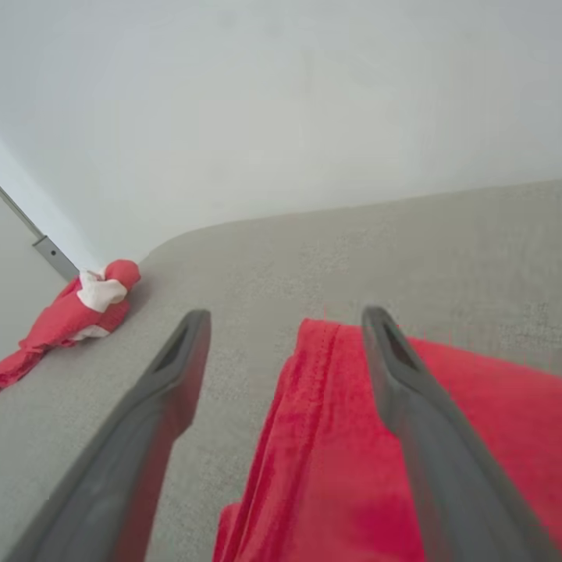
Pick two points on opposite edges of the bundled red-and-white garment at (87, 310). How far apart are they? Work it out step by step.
True size ≈ 21.1 cm
Endpoints: (16, 382), (134, 263)
Apparent size = √((134 - 16)² + (382 - 263)²) = 168 px
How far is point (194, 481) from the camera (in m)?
0.215
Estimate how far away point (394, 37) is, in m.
0.405
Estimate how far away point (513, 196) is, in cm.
29.8
